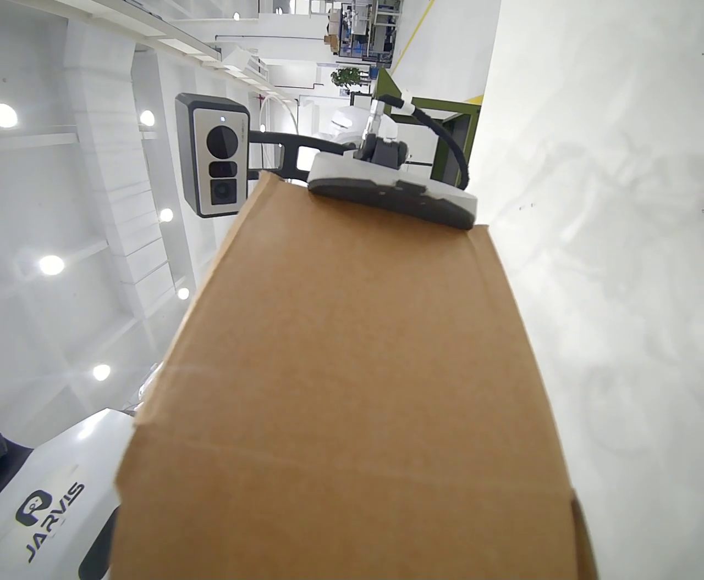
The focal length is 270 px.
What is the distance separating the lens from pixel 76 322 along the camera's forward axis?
3.100 m

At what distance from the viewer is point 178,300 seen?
4.439 m

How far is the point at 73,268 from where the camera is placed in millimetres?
3054

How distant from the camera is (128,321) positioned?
374.4cm

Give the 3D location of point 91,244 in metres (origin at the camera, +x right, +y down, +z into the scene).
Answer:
(-3.424, -0.430, 3.245)

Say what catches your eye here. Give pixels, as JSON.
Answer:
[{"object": "carton", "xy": [352, 384]}]

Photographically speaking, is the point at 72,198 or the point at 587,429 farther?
the point at 72,198

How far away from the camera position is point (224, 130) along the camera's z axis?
14.5 cm

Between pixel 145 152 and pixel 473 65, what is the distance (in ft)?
14.087

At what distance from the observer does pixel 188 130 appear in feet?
0.446

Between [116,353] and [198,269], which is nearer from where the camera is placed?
[116,353]

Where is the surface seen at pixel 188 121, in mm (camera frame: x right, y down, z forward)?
(-85, -82, 132)

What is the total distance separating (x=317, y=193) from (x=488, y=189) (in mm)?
433

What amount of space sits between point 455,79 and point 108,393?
5.366 meters

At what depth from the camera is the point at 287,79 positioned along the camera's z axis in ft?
13.930

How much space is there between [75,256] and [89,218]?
52.5 centimetres

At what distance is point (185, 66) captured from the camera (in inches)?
143.81

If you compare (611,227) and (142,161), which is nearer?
(611,227)
